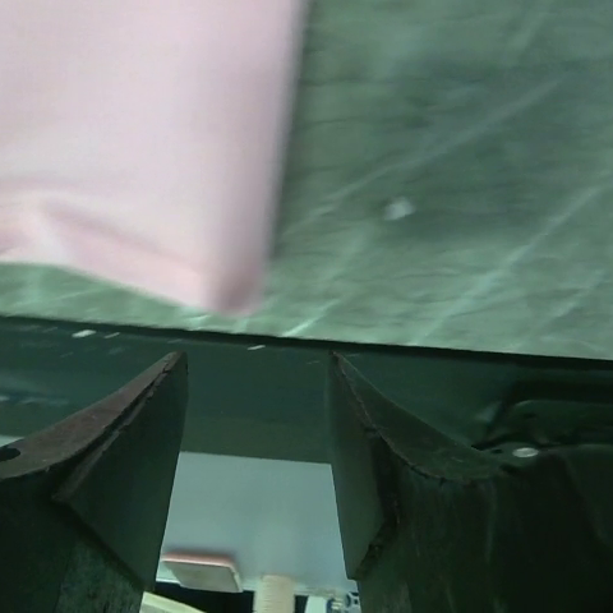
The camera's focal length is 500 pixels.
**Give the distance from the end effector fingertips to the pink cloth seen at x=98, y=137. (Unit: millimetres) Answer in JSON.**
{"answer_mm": 83}

